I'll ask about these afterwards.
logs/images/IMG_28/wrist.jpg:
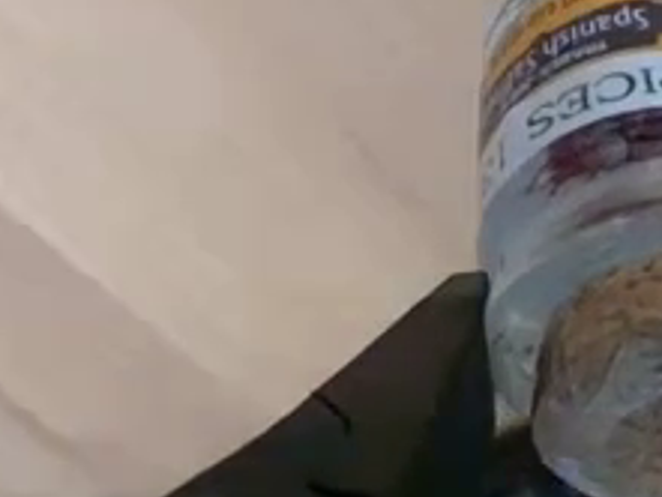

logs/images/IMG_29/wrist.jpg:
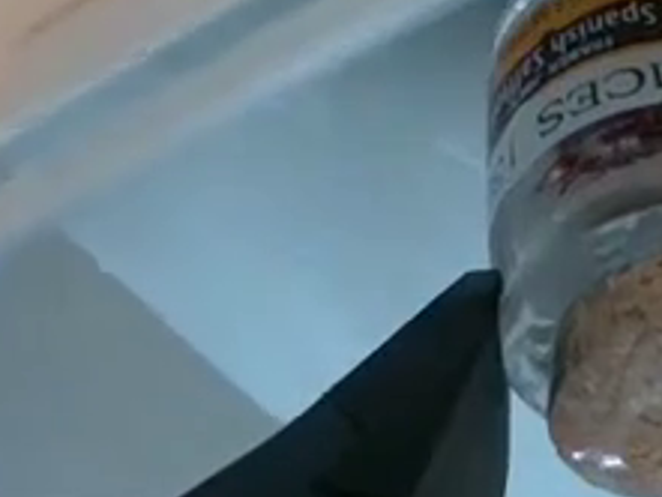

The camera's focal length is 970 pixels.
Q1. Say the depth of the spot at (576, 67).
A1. approx. 3.9 inches

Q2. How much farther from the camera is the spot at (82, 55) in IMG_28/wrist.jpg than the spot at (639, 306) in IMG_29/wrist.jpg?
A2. 6.6 inches

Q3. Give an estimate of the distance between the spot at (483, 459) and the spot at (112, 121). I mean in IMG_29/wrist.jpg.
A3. approx. 3.2 inches

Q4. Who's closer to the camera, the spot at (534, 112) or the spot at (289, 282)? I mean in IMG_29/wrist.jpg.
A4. the spot at (534, 112)

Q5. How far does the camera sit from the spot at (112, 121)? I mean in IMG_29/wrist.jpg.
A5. approx. 5.8 inches

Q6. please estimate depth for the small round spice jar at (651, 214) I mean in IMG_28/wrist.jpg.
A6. approx. 3.2 inches

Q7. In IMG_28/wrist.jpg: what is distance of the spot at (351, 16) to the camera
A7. approx. 9.0 inches

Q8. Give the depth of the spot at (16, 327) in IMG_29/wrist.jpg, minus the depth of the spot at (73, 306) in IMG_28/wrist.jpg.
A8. -4.5 inches

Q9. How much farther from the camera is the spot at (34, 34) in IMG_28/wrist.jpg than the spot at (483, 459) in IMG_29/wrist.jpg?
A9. 6.2 inches

